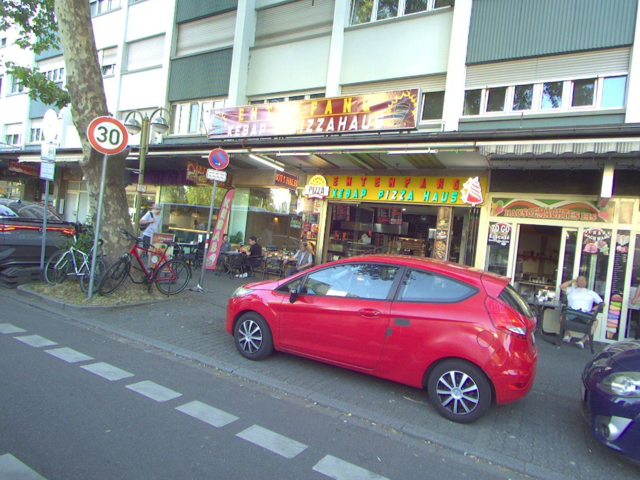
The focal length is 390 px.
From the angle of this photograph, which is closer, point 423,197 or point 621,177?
point 621,177

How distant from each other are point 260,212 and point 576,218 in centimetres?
945

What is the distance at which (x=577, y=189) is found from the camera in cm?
810

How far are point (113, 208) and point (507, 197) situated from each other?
8071 millimetres

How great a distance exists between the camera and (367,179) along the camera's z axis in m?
10.6

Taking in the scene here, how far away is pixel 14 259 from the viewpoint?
8143 millimetres

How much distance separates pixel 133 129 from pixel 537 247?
41.9 feet

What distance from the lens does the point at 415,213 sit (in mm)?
15745

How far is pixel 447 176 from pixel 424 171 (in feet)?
1.97

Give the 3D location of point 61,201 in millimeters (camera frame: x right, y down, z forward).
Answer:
(-12118, -1707, 18983)

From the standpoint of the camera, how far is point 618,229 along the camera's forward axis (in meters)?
7.70

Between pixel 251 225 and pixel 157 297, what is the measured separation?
20.2ft

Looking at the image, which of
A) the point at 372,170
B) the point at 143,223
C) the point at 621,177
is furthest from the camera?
the point at 143,223

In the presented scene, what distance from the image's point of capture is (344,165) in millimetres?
10622

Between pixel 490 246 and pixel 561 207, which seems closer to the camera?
pixel 561 207

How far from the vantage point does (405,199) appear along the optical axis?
9995 mm

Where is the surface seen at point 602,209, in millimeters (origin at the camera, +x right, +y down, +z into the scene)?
(5750, -598, 7853)

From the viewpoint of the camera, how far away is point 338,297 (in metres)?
4.40

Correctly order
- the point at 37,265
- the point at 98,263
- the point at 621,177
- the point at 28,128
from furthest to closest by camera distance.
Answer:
the point at 28,128 > the point at 37,265 > the point at 621,177 > the point at 98,263

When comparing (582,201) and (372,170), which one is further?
(372,170)

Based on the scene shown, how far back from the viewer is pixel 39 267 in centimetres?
816

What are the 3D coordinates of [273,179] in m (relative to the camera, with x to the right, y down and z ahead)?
(-1.46, -1.83, 12.41)

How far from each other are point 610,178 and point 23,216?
37.3 feet
